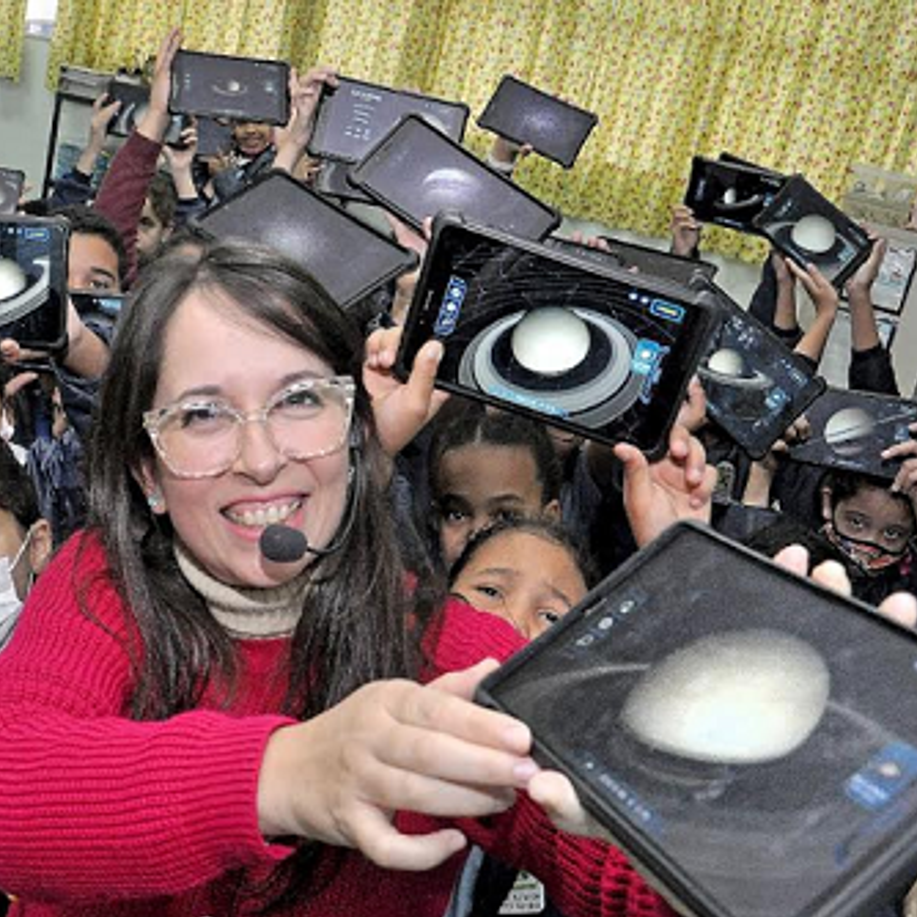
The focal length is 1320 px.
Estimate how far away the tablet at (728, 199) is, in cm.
365.0
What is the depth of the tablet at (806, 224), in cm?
307.8
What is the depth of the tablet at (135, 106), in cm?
497.3
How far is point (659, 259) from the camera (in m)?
3.404
